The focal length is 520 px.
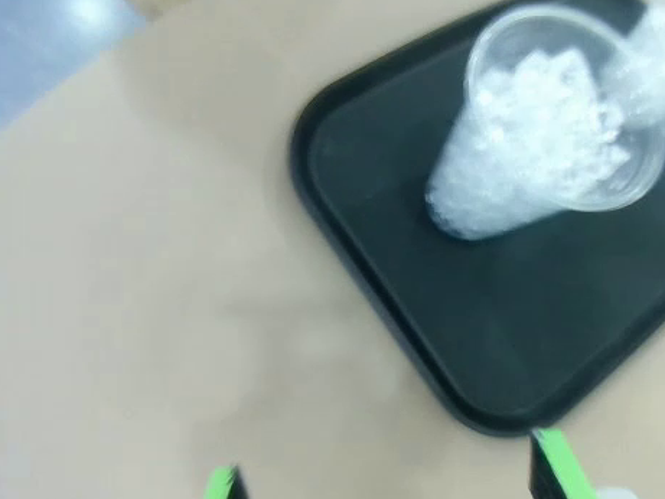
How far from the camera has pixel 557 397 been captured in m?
0.318

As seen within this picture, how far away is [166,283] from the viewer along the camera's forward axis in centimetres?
32.0

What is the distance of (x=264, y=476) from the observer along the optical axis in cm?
30.4

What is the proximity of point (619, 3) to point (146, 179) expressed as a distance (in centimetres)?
40.5

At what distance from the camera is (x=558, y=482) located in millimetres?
103

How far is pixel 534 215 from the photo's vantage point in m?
0.240

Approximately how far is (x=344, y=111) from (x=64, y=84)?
0.679ft

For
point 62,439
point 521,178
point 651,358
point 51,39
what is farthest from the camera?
point 51,39

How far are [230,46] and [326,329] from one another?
0.208 metres

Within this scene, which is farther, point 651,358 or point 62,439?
point 651,358

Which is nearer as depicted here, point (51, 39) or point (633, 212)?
point (633, 212)

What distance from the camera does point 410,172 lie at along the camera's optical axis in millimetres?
337

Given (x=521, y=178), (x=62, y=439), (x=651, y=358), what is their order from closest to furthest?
1. (x=521, y=178)
2. (x=62, y=439)
3. (x=651, y=358)

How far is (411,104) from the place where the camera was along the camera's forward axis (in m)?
0.345

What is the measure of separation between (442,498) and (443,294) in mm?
135

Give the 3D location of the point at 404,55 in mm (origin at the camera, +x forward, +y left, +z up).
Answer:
(341, -47, 135)

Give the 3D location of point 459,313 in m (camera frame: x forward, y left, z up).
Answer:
(0.324, -0.081, -0.040)

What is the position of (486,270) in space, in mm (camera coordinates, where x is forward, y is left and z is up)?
(330, -101, -13)

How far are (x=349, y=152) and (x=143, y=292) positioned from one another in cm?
16.0

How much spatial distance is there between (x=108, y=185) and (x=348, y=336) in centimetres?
18.8

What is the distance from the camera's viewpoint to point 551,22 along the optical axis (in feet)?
0.650

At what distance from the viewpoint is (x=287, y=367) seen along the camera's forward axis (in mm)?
316
